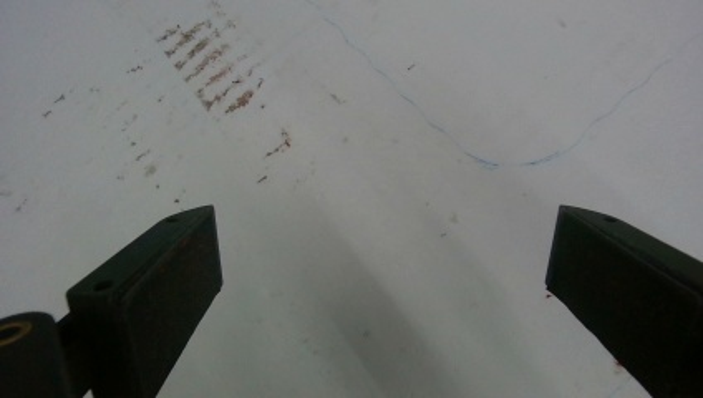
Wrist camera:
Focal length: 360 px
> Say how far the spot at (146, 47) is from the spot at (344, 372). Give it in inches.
7.7 in
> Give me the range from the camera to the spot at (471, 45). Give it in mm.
175 mm from the camera.
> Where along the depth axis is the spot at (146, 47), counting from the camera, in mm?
Roughly 198 mm.
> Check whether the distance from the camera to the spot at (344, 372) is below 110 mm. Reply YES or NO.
NO
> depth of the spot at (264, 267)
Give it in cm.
I'd say 15.1 cm.
